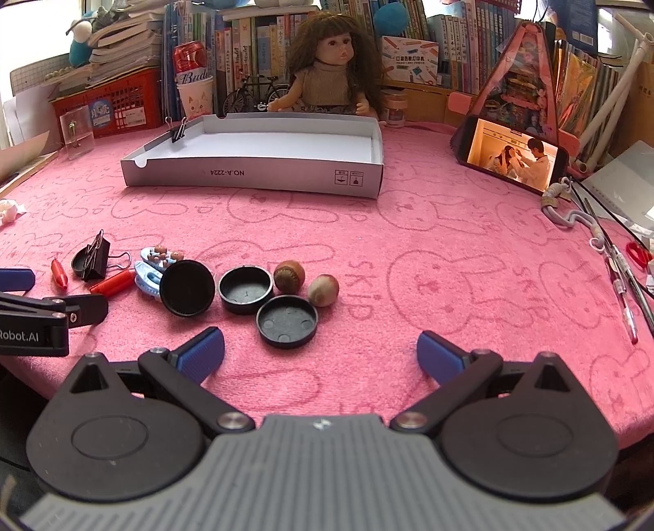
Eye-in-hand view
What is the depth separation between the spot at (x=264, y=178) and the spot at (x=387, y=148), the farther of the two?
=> ~13.5 centimeters.
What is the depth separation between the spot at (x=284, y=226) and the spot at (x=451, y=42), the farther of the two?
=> ~21.7 centimeters.
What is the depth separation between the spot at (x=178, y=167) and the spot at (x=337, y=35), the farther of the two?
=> ~11.9 centimeters.
